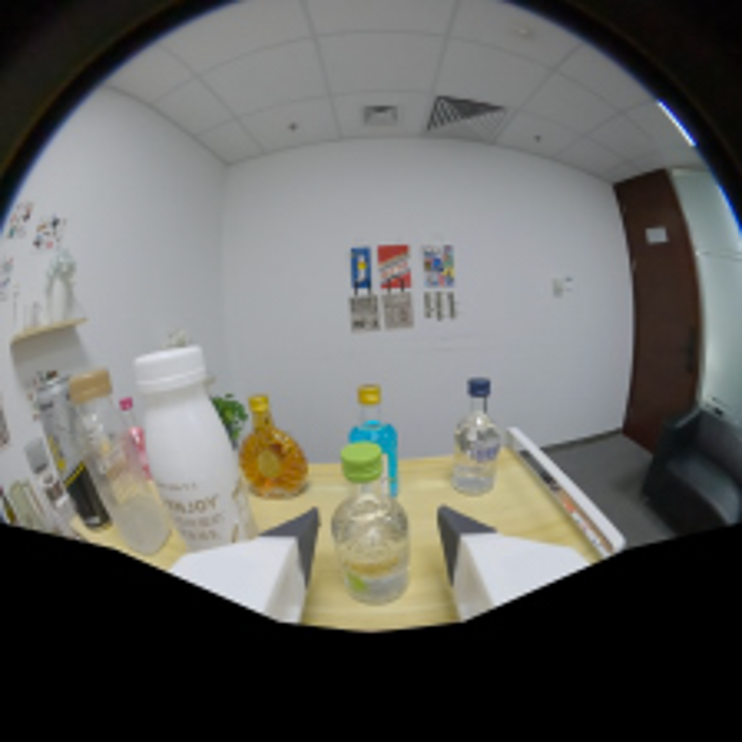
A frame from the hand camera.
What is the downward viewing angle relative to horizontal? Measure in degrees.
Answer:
about 12°
